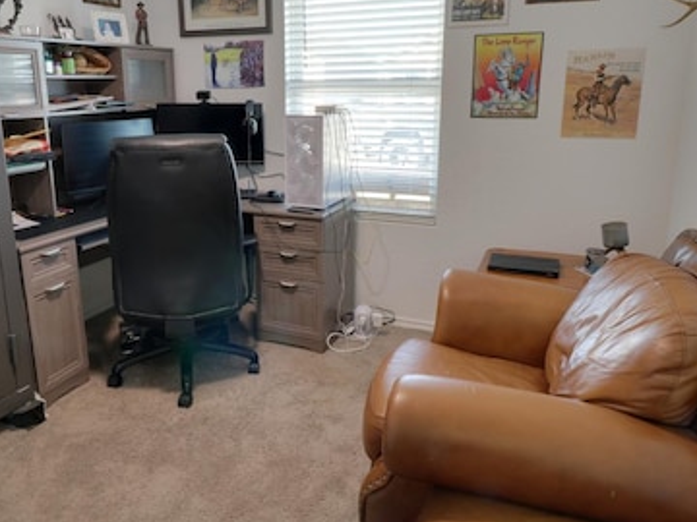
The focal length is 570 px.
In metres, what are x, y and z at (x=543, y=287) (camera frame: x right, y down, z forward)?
(0.64, 0.08, 1.99)

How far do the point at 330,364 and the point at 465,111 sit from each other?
146 centimetres

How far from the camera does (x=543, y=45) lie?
274cm

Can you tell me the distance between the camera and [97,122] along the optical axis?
9.30 feet

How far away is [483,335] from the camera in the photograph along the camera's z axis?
1.95 meters

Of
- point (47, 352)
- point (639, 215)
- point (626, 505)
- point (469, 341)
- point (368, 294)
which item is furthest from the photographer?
point (368, 294)

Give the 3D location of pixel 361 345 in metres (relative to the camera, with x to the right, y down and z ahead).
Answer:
(0.06, 0.44, 3.08)

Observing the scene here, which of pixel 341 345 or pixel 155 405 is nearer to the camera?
pixel 155 405

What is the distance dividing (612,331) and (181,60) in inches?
114

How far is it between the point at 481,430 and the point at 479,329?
30.7 inches

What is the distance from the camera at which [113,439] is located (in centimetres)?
220

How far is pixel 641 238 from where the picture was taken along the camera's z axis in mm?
2869

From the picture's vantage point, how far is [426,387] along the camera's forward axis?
48.9 inches

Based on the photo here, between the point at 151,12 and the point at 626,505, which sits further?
the point at 151,12

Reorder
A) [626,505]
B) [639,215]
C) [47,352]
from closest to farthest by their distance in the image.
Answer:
[626,505] → [47,352] → [639,215]

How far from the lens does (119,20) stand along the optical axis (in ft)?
10.2

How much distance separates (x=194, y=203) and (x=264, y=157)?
41.9 inches

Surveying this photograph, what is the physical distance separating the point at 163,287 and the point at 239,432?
67cm

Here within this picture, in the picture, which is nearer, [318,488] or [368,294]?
[318,488]

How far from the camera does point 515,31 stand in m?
2.76

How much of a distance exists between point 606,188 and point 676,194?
0.29 metres

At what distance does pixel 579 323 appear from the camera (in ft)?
5.39

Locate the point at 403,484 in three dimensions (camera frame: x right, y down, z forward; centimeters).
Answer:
(13, 54, 145)
